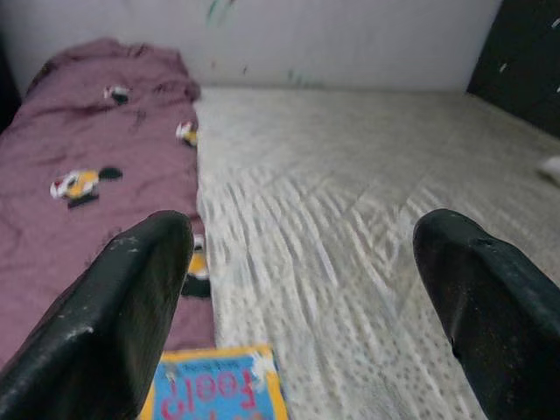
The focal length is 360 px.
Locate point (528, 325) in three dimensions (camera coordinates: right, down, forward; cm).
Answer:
(4.1, 1.9, 5.8)

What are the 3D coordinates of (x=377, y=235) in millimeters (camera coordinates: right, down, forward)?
(193, 52, 718)

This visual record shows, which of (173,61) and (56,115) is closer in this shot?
(56,115)

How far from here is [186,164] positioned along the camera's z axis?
2.742 feet

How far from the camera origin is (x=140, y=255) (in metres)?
0.07

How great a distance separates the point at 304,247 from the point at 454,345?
591 millimetres

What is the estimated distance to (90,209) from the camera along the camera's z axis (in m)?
0.67

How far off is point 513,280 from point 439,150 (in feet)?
3.73

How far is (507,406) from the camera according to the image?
65 millimetres

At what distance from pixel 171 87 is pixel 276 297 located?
2.794ft

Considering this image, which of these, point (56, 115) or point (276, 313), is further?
point (56, 115)

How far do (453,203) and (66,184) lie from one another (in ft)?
2.83

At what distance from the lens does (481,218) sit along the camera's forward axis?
80.1 cm

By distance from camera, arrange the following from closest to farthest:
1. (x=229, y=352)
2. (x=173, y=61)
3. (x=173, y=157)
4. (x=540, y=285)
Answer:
(x=540, y=285) < (x=229, y=352) < (x=173, y=157) < (x=173, y=61)

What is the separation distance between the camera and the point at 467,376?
77mm

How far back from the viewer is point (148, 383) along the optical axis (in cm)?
7.8

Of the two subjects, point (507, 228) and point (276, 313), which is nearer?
point (276, 313)

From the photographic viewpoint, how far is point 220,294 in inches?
22.20

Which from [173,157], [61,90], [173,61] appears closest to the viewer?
[173,157]

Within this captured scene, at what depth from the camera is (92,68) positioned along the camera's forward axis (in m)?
1.09

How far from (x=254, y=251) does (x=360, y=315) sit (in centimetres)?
21.8

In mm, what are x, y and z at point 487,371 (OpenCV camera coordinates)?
(40, 32, 69)

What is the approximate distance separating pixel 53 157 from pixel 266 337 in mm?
648
